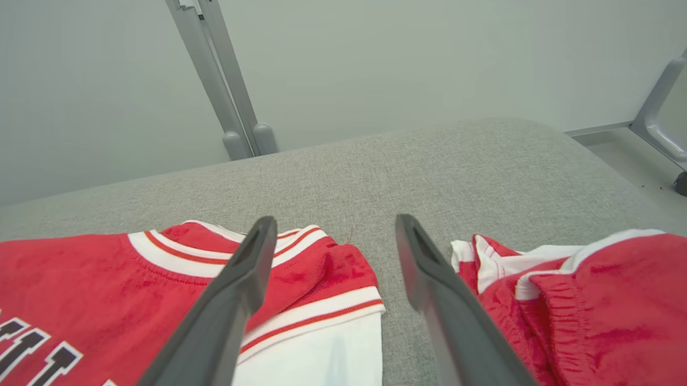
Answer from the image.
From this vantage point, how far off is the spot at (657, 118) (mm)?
698
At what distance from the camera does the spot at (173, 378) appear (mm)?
54
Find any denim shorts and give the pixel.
not visible
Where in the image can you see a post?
(220, 92)
